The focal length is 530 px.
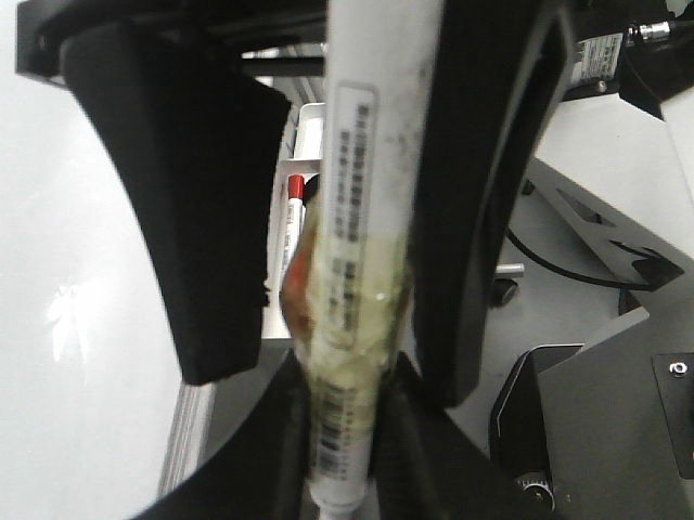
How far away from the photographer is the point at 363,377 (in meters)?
0.098

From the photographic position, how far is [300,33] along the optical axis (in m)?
0.113

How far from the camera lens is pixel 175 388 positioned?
0.295 metres

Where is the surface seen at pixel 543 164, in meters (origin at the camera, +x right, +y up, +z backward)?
(0.170, 0.064, -0.467)

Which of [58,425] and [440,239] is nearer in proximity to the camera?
[440,239]

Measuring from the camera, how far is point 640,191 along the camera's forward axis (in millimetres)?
444

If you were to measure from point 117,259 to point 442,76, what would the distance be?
0.273 meters

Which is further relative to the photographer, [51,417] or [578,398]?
[578,398]

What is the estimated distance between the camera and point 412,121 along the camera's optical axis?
0.077m

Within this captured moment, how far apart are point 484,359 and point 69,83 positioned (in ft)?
3.537

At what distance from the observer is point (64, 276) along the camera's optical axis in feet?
0.932

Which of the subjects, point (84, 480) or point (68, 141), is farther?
point (68, 141)

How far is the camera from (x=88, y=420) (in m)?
0.265

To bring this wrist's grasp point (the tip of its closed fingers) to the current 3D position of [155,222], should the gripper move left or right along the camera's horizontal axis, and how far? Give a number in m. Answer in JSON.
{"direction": "left", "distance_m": 0.036}

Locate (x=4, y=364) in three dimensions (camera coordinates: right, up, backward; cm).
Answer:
(-16.1, -5.9, -25.3)

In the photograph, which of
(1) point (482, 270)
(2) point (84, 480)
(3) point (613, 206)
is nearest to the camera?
(1) point (482, 270)

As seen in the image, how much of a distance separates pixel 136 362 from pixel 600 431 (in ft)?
1.905

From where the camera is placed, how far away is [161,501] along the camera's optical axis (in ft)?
0.205

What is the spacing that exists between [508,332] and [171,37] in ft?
3.574

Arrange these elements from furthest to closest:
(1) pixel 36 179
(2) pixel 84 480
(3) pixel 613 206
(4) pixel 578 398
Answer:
(4) pixel 578 398, (3) pixel 613 206, (1) pixel 36 179, (2) pixel 84 480

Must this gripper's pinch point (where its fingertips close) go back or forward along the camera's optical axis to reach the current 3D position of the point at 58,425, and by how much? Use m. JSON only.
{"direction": "forward", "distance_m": 0.140}

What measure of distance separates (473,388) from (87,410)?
0.763 feet

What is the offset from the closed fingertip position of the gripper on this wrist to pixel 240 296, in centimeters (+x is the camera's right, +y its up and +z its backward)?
(-2.3, 2.0, -0.2)

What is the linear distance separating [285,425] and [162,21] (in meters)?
0.072

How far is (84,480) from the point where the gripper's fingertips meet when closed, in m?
0.202

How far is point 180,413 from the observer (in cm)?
28.9

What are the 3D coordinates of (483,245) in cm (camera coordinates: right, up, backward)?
(2.5, -0.1, -9.7)
